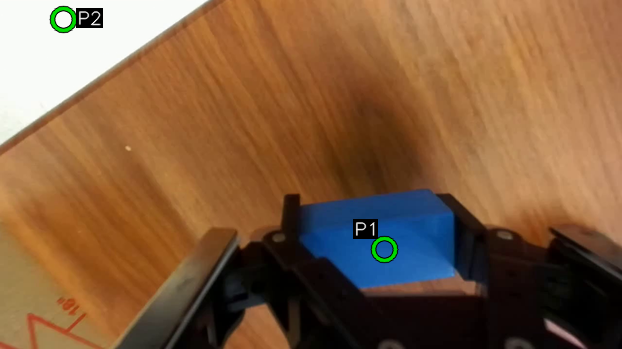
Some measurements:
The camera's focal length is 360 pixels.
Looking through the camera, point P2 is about 171mm away.
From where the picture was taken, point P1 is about 140mm away.
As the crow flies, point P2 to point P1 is 183mm.
